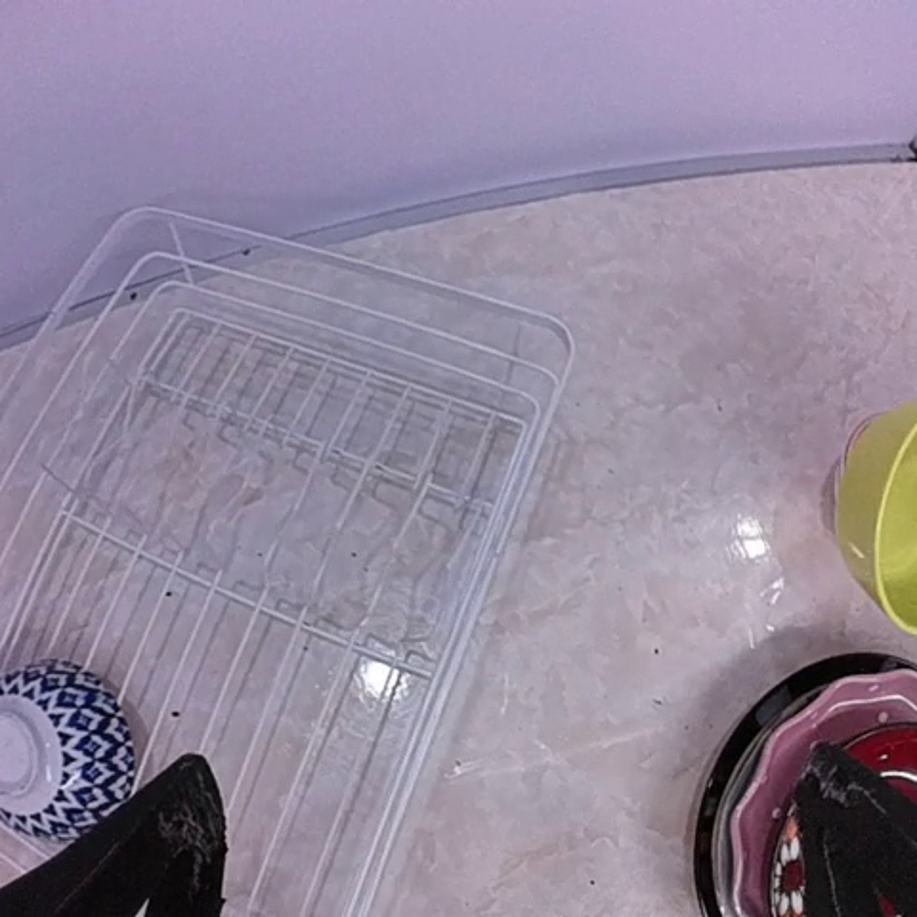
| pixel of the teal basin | Not visible |
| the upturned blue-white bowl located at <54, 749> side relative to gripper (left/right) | Left |
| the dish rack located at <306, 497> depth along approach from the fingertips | 315 mm |
